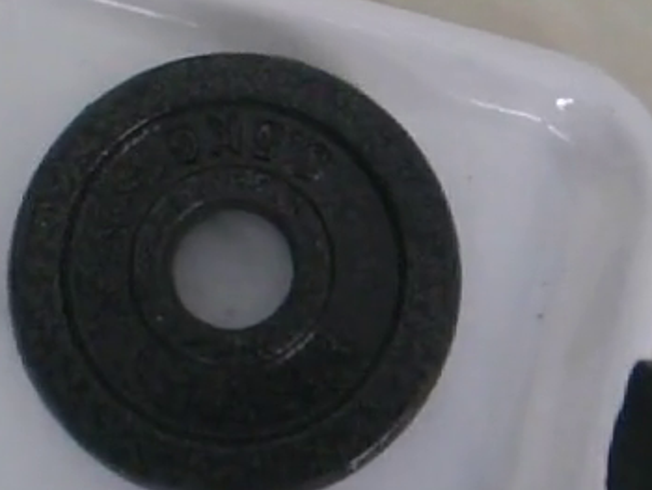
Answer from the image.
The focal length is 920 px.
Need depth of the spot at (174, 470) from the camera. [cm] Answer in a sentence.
In this image, the depth of the spot at (174, 470) is roughly 16.5 centimetres.
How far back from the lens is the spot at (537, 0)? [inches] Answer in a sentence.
The range from the camera to the spot at (537, 0) is 7.7 inches.
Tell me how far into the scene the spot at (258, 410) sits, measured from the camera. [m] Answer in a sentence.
The spot at (258, 410) has a depth from the camera of 0.167 metres.
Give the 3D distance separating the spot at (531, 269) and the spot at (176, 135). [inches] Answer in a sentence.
The direct distance between the spot at (531, 269) and the spot at (176, 135) works out to 2.9 inches.
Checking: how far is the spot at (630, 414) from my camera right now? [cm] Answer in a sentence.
Looking through the camera, the spot at (630, 414) is about 10.6 centimetres away.
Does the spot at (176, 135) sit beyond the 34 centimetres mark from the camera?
nope
